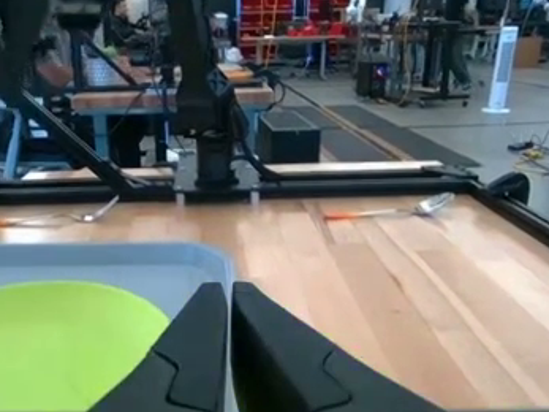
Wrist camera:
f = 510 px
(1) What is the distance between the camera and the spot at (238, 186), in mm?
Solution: 766 mm
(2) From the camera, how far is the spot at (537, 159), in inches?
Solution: 151.8 in
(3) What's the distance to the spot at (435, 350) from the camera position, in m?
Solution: 0.421 m
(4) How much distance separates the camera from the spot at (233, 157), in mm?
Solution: 767 mm
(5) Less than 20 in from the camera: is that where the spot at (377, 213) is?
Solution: no
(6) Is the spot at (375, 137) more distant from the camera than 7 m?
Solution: no
